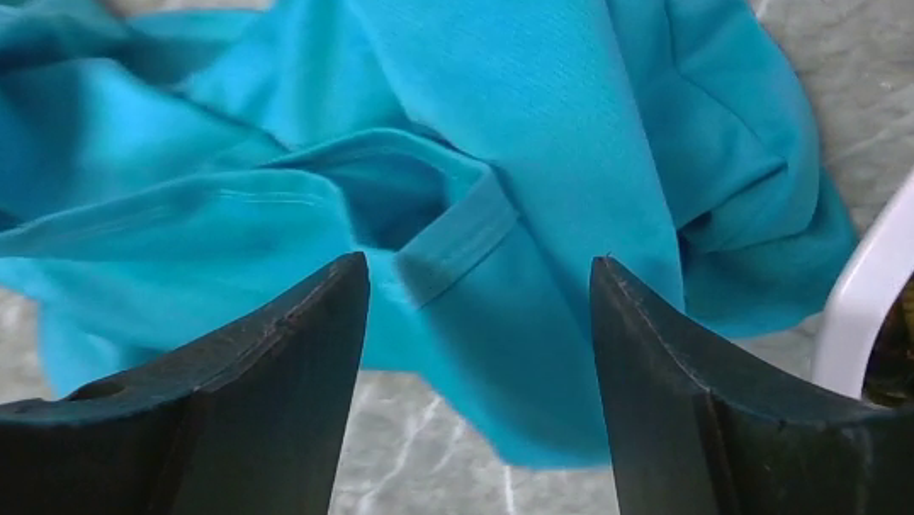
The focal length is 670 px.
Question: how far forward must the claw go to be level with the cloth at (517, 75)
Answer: 6.3 cm.

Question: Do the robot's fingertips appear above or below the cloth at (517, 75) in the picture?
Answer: Below.

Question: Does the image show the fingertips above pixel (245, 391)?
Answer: Yes.

